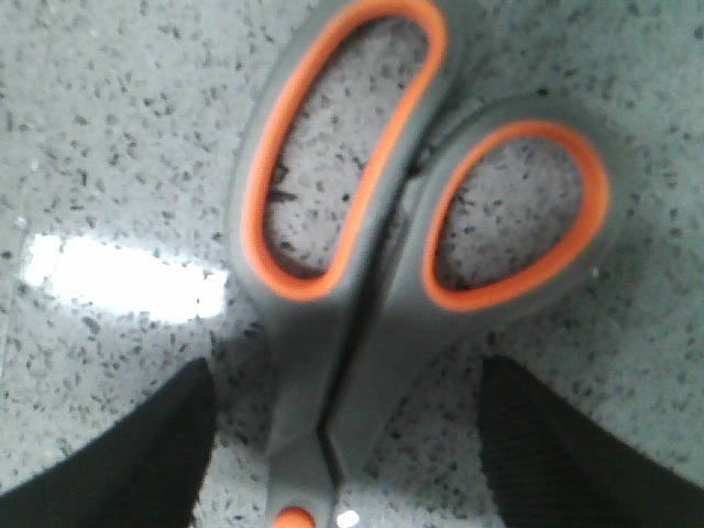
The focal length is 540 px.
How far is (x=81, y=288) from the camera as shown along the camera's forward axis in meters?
0.125

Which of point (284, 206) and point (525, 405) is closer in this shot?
point (525, 405)

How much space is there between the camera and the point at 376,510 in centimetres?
13.1

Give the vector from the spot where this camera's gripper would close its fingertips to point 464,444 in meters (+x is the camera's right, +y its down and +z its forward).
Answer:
(0.025, 0.014, 0.011)

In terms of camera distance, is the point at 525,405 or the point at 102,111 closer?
the point at 525,405

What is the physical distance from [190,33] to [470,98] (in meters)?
0.062

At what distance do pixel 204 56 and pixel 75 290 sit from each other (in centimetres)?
6.1

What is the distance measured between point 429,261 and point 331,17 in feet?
0.170

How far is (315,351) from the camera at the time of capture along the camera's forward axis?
0.379 feet

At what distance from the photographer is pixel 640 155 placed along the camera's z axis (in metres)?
0.118

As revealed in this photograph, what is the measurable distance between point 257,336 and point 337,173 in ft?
0.138

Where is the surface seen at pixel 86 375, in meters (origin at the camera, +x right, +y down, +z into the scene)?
(-0.064, 0.029, 0.128)

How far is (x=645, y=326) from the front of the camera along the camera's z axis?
12.3cm

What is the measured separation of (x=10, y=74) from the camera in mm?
120

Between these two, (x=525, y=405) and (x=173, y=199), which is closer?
(x=525, y=405)

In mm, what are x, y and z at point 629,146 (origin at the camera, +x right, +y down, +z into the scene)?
(59, -23, 118)

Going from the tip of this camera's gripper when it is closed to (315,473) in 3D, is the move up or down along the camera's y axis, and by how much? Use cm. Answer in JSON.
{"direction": "down", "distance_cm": 1.9}

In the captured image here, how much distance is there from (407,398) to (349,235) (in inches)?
1.70

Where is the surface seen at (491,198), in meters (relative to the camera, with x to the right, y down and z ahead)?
(0.030, -0.012, 0.119)

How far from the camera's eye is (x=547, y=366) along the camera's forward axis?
0.409 ft

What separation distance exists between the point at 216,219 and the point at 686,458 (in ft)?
0.401

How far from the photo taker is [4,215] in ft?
0.407

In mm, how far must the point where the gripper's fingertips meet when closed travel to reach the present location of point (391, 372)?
9

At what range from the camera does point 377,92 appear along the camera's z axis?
117 mm

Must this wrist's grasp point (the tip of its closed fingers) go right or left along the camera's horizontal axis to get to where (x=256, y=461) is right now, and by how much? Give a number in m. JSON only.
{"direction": "left", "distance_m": 0.024}
